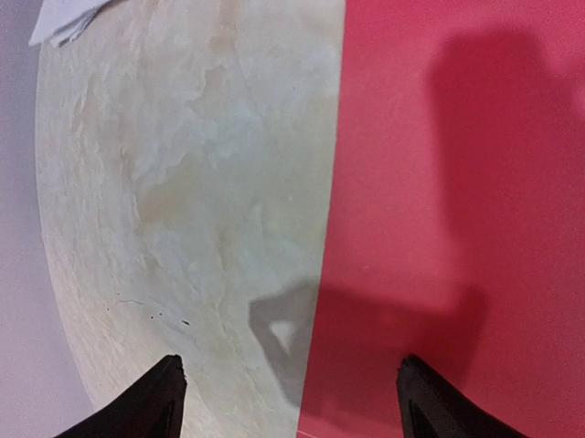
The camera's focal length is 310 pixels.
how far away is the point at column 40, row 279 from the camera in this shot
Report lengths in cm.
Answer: 29.6 cm.
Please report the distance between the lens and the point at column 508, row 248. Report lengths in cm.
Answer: 7.1 cm.
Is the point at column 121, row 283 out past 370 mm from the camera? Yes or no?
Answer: No.
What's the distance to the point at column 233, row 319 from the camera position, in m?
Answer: 0.131 m.
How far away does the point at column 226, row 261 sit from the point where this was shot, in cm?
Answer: 12.4 cm.
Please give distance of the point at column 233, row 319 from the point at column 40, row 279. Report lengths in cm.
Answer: 33.1 cm.
